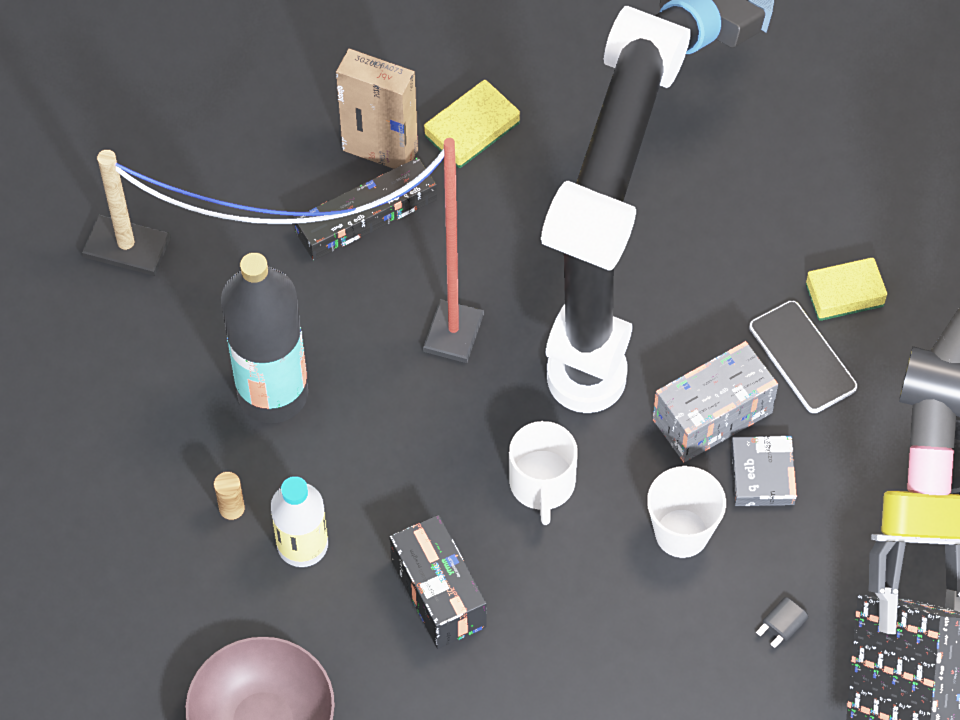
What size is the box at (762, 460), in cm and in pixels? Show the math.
Actual span: about 8.5 cm
Opposite edges: (762, 437), (764, 505)
Span in pixels = sqrt((764 - 762)^2 + (505 - 437)^2) = 68 px
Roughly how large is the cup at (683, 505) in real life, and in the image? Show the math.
Actual span: about 10.2 cm
Opposite edges: (660, 545), (704, 472)
Span in pixels = sqrt((704 - 660)^2 + (545 - 472)^2) = 85 px
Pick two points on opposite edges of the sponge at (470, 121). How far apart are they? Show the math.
Actual span: about 7.5 cm
Opposite edges: (455, 101), (488, 145)
Span in pixels = sqrt((488 - 455)^2 + (145 - 101)^2) = 55 px
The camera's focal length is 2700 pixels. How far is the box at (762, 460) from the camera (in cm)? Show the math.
Distance from the camera = focal length * actual span / span in pixels = 2700 * 8.5 / 68 = 337.5 cm
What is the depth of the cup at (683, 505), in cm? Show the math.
Distance from the camera = focal length * actual span / span in pixels = 2700 * 10.2 / 85 = 324.0 cm
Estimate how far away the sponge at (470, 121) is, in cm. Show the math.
Distance from the camera = focal length * actual span / span in pixels = 2700 * 7.5 / 55 = 368.2 cm
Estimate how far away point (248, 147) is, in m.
3.508
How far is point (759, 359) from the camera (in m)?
3.269
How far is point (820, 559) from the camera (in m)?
3.227
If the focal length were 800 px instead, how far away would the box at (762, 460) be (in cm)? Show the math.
Distance from the camera = focal length * actual span / span in pixels = 800 * 8.5 / 68 = 100.0 cm
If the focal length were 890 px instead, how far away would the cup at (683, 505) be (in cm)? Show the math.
Distance from the camera = focal length * actual span / span in pixels = 890 * 10.2 / 85 = 106.8 cm
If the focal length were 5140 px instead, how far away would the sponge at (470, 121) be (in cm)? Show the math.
Distance from the camera = focal length * actual span / span in pixels = 5140 * 7.5 / 55 = 700.9 cm
